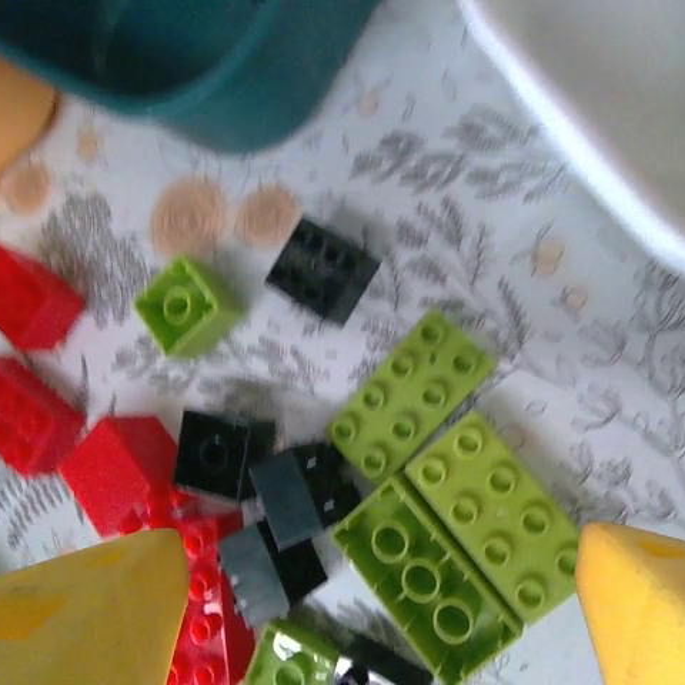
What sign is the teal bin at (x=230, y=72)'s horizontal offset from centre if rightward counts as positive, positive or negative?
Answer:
negative
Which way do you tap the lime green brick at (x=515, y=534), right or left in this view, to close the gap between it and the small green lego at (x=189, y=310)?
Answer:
left
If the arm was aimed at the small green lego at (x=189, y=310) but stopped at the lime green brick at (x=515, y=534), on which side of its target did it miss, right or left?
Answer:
right
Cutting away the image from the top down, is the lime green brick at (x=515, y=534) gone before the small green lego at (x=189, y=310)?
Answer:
no
